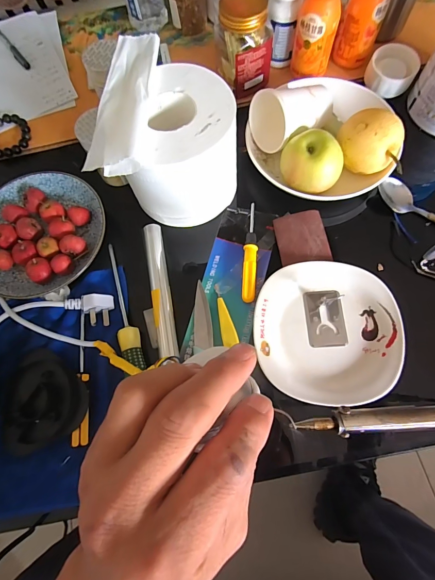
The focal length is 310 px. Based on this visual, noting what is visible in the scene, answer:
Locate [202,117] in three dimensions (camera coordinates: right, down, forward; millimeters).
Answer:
(-16, -180, 326)

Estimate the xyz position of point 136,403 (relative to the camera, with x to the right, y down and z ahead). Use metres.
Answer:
(-0.035, 0.049, 0.134)

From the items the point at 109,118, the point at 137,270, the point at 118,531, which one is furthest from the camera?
the point at 137,270

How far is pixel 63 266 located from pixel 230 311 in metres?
0.213

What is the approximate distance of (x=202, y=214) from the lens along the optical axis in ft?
1.350

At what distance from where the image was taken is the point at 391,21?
472 millimetres

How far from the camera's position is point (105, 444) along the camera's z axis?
134 millimetres

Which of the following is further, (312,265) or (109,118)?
(312,265)

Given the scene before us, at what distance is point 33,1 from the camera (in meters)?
0.876

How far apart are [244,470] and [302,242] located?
1.022 feet

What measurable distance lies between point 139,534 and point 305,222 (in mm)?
361

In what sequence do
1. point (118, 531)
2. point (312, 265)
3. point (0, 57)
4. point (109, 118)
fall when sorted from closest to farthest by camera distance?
point (118, 531) → point (109, 118) → point (312, 265) → point (0, 57)

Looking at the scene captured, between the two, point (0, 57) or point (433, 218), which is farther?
point (0, 57)

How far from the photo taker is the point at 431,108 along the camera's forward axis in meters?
0.418

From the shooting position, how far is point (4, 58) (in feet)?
1.733

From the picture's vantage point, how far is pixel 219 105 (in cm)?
32.8

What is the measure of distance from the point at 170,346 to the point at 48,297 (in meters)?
0.164

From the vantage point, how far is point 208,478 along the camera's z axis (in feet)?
0.406

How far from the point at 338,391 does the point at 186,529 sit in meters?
0.259

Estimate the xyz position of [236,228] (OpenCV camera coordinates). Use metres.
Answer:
(0.025, -0.082, 0.414)

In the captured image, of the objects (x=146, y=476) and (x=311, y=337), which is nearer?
(x=146, y=476)

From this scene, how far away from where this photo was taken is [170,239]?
0.539m

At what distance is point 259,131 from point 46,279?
1.106 feet
